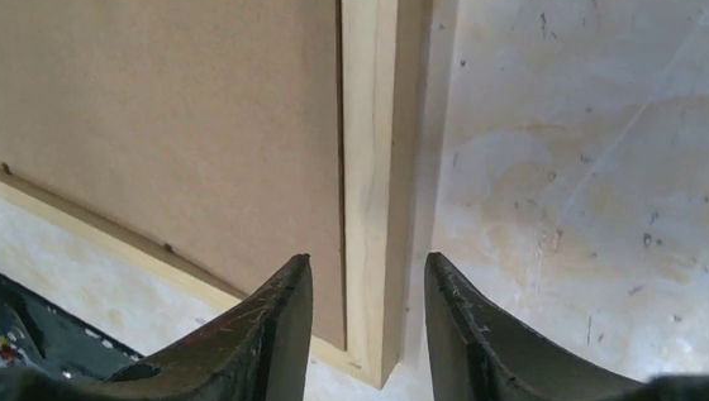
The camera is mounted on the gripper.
Prompt: What is the depth value of the spot at column 684, row 33?
Response: 108mm

Prompt: Which one is more in the foreground, the spot at column 505, row 216 or the spot at column 204, row 156?
Response: the spot at column 505, row 216

Prompt: Tell me by how much the spot at column 231, row 160 is farther from the camera than the spot at column 483, row 48.
Response: 67mm

Prompt: Estimate the distance between the camera and the spot at column 320, row 287.
Response: 208mm

Prompt: Tell me the distance between the camera and the spot at column 505, row 77.
Response: 134mm

Prompt: Please give distance of the spot at column 231, row 160 from the spot at column 505, row 77.
Response: 107mm

